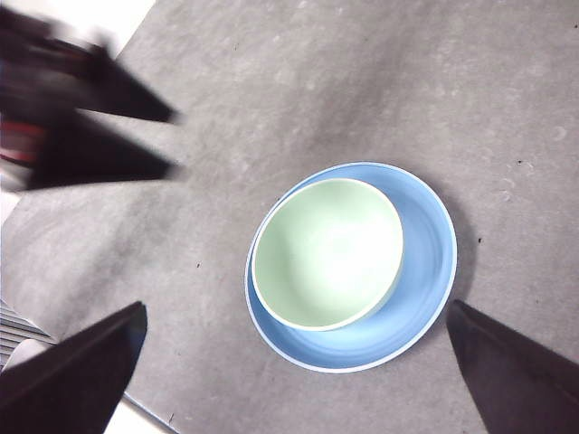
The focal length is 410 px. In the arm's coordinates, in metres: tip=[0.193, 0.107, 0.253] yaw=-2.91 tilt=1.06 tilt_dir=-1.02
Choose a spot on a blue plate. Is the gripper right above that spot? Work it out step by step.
Blue plate: at (365, 344)
Spot straight below the gripper: (454, 421)
Offset right in the image ≈ -0.057 m
Offset up in the image ≈ 0.060 m
Image right, in the arm's axes = (cos(yaw), sin(yaw)) = (cos(-2.91), sin(-2.91)) = (-0.973, -0.230)
Image up, in the arm's axes = (-sin(yaw), cos(yaw)) = (0.230, -0.973)
Move = offset right × image right + offset up × image up = -0.057 × (-0.973, -0.230) + 0.060 × (0.230, -0.973) = (0.069, -0.045) m
New position = tip + move = (0.193, 0.107) + (0.069, -0.045) = (0.262, 0.062) m
Length of the move = √(0.069² + (-0.045)²) = 0.082 m
Lined up (within 0.02 m)? 0.082 ≥ 0.02, so no
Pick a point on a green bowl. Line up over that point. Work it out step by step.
Green bowl: at (327, 261)
Spot straight below the gripper: (454, 421)
Offset right in the image ≈ -0.086 m
Offset up in the image ≈ 0.141 m
Image right, in the arm's axes = (cos(yaw), sin(yaw)) = (cos(-2.91), sin(-2.91)) = (-0.973, -0.230)
Image up, in the arm's axes = (-sin(yaw), cos(yaw)) = (0.230, -0.973)
Move = offset right × image right + offset up × image up = -0.086 × (-0.973, -0.230) + 0.141 × (0.230, -0.973) = (0.116, -0.117) m
New position = tip + move = (0.193, 0.107) + (0.116, -0.117) = (0.309, -0.010) m
Length of the move = √(0.116² + (-0.117)²) = 0.165 m
Lined up to begin with (within 0.02 m)? 0.165 ≥ 0.02, so no
